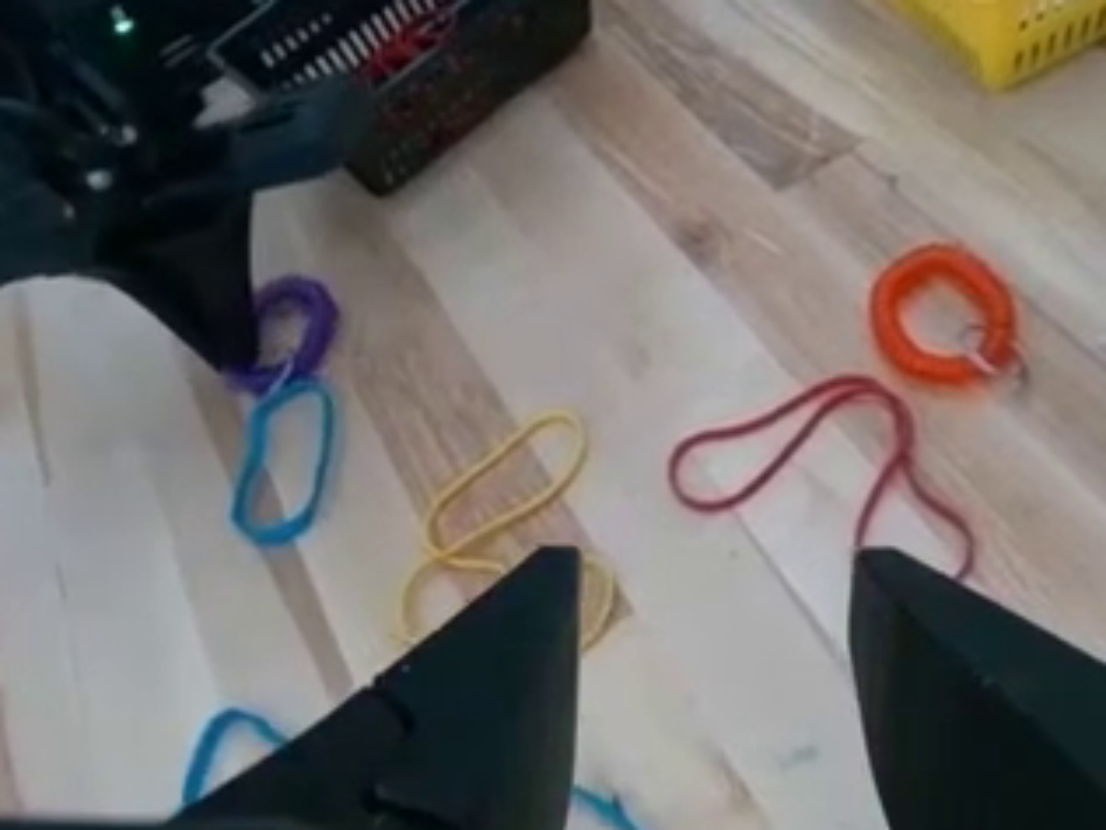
8cm of clearance, enough for the orange coil? Return a boolean.
True
Report the point-to-point distance between the black slotted basket near [379, 26] and the orange coil near [939, 264]. Give it in cm.
31.4
